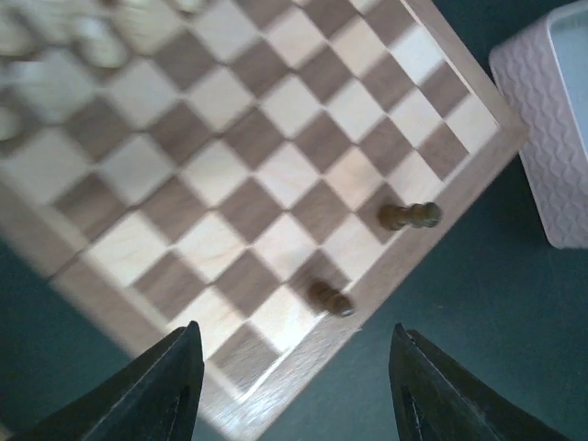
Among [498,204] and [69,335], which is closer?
[69,335]

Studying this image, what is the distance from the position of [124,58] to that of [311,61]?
4.21 inches

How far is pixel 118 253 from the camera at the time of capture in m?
0.19

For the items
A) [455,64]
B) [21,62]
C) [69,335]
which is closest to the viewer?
[21,62]

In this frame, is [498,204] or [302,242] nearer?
[302,242]

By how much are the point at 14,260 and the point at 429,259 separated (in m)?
0.27

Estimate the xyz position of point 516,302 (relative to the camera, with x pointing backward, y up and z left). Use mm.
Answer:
(-282, -63, -175)

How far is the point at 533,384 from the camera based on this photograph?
0.931 ft

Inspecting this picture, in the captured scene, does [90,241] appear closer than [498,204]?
Yes

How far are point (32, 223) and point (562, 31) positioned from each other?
407 mm

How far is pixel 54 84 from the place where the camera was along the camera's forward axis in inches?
7.25

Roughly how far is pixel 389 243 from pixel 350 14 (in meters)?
0.15

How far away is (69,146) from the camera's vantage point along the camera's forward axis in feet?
0.61

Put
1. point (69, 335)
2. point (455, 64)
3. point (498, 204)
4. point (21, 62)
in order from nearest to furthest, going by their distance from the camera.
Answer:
point (21, 62) → point (69, 335) → point (455, 64) → point (498, 204)

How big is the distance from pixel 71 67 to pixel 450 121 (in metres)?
0.23

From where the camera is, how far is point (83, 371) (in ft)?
0.68

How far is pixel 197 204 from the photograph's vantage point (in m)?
0.20

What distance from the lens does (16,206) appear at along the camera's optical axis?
7.10 inches

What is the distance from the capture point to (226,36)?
20.8cm

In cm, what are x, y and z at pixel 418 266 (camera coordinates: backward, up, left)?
(-26.2, -3.2, -9.0)

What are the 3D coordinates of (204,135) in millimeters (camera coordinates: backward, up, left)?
(-204, 49, 51)

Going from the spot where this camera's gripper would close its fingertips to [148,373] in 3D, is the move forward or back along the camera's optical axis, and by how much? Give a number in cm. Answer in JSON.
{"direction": "back", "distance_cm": 3.0}

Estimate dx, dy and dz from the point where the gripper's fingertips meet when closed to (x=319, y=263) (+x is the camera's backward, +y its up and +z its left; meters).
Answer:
(-0.123, 0.009, -0.014)

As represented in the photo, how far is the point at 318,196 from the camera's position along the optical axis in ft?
0.72

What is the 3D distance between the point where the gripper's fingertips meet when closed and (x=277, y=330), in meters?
0.12

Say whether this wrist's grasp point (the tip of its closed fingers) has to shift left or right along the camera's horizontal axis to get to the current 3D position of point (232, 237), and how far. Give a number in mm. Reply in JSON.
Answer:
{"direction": "left", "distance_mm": 36}

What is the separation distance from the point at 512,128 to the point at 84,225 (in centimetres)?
28.3
